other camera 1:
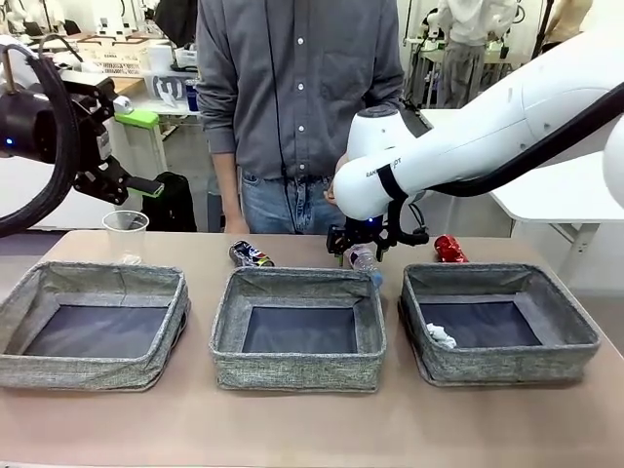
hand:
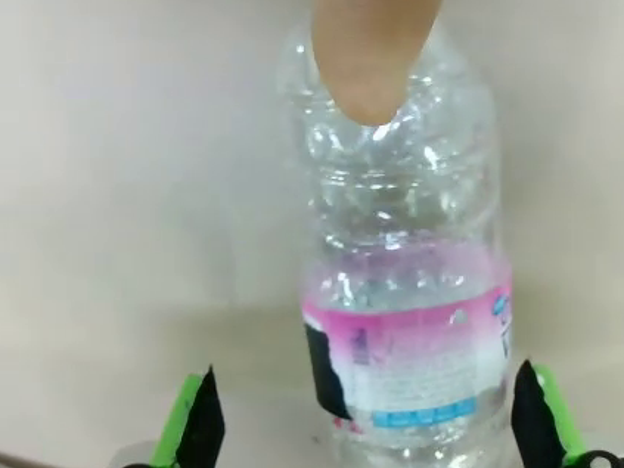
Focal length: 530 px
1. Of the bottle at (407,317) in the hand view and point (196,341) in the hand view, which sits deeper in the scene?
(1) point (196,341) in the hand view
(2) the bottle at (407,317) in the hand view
1
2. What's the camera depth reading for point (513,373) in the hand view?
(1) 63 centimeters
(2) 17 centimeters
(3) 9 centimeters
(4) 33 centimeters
2
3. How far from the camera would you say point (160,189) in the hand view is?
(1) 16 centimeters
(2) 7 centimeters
1
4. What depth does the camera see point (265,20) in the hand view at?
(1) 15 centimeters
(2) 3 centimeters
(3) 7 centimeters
1
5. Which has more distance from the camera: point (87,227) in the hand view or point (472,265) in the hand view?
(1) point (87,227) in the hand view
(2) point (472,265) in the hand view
1
